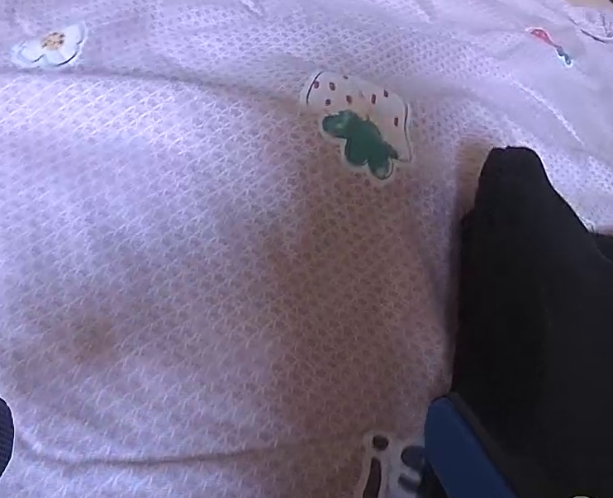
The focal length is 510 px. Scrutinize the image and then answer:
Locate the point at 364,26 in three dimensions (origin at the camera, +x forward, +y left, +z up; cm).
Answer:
(28.4, -3.9, 13.2)

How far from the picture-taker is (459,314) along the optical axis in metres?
0.191

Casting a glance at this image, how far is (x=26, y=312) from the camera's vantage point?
14.0cm

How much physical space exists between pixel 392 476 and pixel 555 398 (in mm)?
74

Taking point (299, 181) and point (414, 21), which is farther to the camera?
point (414, 21)

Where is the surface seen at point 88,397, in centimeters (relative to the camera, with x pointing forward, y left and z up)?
(13.4, 6.3, -4.4)

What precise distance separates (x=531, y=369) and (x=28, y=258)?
0.184 meters

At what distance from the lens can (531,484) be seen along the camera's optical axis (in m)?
0.077

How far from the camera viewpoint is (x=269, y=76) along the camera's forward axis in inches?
8.98

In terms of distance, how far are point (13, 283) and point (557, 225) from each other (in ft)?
0.678

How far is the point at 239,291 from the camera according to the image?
16.7 centimetres

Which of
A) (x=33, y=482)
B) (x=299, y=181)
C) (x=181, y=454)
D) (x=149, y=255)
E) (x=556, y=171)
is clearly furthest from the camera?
(x=556, y=171)

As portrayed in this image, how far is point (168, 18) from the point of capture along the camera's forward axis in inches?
9.16

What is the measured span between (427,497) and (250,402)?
2.70 inches

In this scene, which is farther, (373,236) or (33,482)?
(373,236)

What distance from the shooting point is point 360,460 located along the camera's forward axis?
15.3 centimetres

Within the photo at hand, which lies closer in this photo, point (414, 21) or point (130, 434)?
point (130, 434)

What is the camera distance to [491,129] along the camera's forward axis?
26.3 cm

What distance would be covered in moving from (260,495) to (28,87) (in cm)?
16.6

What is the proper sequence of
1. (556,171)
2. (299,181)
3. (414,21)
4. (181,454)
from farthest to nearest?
(414,21)
(556,171)
(299,181)
(181,454)

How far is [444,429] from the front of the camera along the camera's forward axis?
104mm

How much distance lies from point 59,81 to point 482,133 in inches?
8.17

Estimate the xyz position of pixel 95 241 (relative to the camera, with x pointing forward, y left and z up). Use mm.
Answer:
(159, 70, 3)
